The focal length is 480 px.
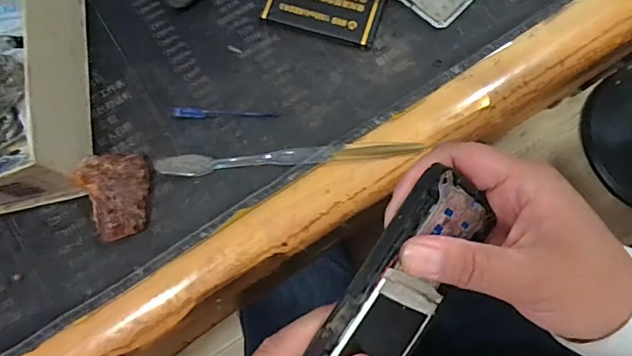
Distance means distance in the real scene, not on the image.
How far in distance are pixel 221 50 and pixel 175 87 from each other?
0.04 metres

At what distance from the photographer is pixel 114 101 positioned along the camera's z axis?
327 millimetres

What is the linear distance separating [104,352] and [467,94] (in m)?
0.27

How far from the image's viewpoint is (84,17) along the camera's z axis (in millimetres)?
343

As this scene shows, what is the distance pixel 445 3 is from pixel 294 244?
196 millimetres

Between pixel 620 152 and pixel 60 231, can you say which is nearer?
pixel 60 231

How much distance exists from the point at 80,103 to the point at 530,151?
1001mm

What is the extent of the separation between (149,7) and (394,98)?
0.18 m

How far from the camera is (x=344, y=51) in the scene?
32.1cm

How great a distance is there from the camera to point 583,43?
32.4 cm

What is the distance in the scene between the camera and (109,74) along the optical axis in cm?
33.2

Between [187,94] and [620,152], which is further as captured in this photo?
[620,152]

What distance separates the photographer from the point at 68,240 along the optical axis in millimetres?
307

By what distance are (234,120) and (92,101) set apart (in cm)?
9.6

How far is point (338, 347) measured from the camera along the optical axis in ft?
0.69

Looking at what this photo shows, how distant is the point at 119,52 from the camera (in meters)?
0.34

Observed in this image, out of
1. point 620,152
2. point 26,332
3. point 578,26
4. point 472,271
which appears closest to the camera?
point 472,271

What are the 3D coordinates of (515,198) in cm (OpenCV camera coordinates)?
(9.2, 0.9, 21.4)

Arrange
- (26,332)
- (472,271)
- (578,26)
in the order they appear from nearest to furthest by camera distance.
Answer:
(472,271) < (26,332) < (578,26)

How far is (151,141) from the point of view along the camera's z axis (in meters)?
0.32

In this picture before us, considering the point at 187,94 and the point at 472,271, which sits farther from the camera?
the point at 187,94

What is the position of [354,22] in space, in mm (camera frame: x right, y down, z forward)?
(26, -106, 321)

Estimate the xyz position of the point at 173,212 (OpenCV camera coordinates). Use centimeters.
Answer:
(-8.7, 2.1, 30.1)
